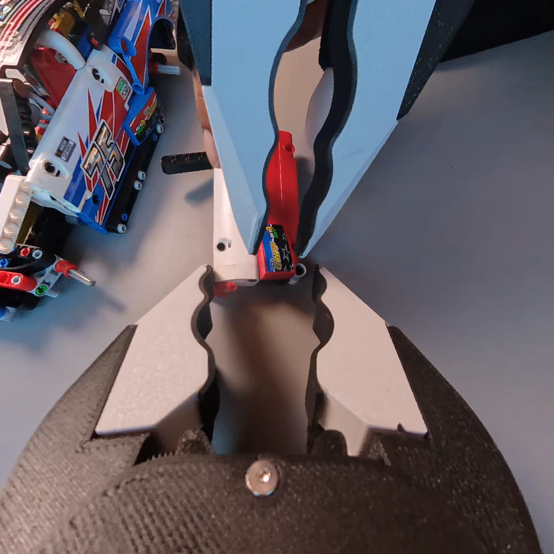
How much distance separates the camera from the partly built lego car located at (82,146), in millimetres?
approx. 144mm
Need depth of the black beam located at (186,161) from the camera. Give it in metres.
approx. 0.170m
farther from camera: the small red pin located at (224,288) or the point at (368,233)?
the point at (368,233)
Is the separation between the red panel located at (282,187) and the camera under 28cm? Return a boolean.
true
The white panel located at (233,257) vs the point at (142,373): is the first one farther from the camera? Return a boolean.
true
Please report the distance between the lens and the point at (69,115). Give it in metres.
approx. 0.141m
